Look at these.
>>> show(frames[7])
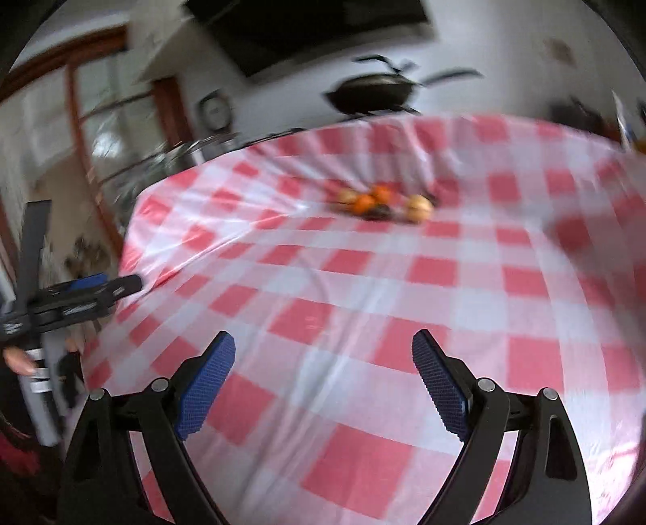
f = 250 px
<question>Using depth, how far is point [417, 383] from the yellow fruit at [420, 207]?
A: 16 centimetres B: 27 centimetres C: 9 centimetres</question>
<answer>B: 27 centimetres</answer>
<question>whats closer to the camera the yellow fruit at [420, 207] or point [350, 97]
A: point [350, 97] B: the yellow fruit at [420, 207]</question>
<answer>B: the yellow fruit at [420, 207]</answer>
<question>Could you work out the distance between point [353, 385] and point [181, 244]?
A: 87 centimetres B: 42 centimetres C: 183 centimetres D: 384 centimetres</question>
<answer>B: 42 centimetres</answer>
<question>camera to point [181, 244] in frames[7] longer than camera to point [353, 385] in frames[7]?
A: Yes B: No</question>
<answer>A: Yes</answer>
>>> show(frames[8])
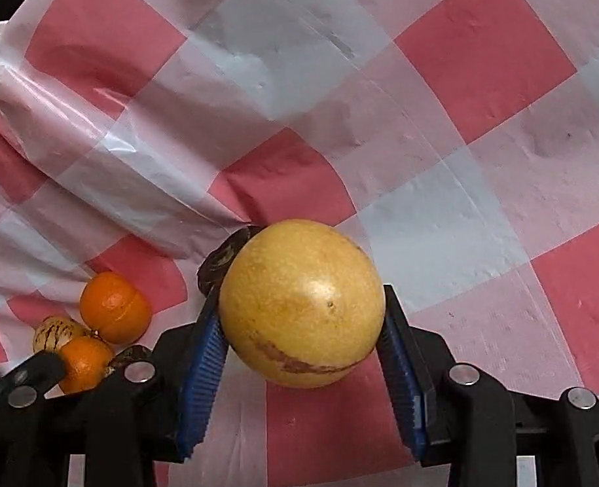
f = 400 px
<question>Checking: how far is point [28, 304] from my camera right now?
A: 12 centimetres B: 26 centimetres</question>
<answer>B: 26 centimetres</answer>
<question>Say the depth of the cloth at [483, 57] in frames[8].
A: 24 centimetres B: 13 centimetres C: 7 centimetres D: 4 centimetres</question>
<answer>B: 13 centimetres</answer>
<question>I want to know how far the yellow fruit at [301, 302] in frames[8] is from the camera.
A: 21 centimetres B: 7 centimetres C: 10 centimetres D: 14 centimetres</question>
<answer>C: 10 centimetres</answer>
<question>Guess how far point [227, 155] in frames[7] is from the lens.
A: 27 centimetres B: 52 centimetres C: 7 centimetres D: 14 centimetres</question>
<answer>B: 52 centimetres</answer>
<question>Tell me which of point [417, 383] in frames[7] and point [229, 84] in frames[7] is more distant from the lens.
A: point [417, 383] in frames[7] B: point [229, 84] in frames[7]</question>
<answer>B: point [229, 84] in frames[7]</answer>
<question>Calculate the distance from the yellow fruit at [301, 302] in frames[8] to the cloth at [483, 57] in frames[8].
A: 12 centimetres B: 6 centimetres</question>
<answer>A: 12 centimetres</answer>
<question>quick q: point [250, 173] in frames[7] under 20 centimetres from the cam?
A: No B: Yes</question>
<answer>A: No</answer>
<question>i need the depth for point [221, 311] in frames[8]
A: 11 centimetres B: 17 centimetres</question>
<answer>A: 11 centimetres</answer>
